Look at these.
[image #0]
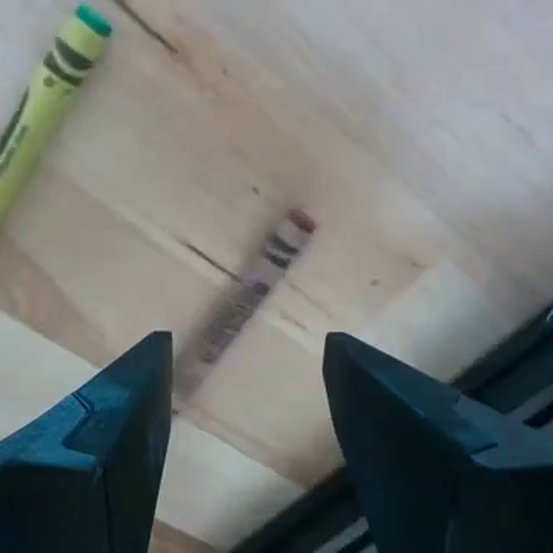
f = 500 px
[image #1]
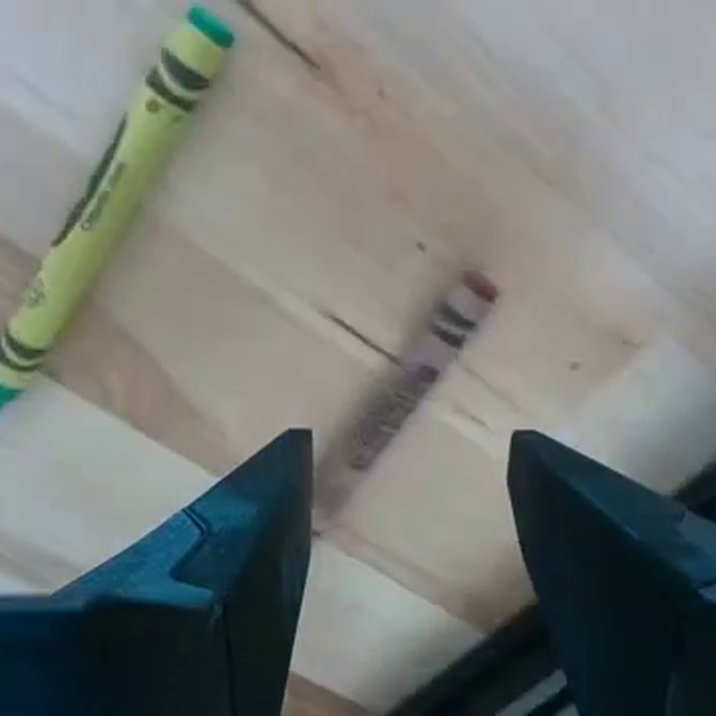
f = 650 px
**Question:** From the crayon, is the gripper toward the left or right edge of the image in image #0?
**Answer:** Right.

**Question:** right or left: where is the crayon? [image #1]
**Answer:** Left.

